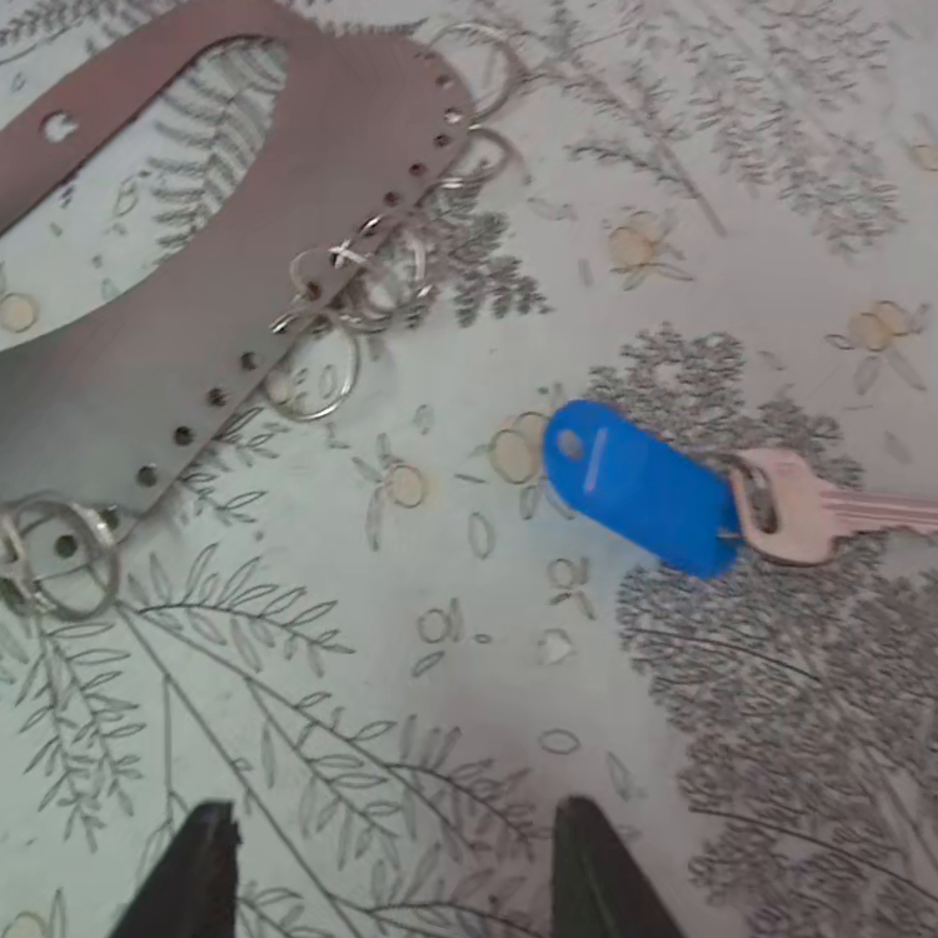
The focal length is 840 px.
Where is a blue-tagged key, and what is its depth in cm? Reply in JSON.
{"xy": [620, 474], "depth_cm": 16.8}
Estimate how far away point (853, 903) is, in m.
0.154
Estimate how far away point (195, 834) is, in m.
0.085
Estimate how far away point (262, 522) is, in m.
0.167
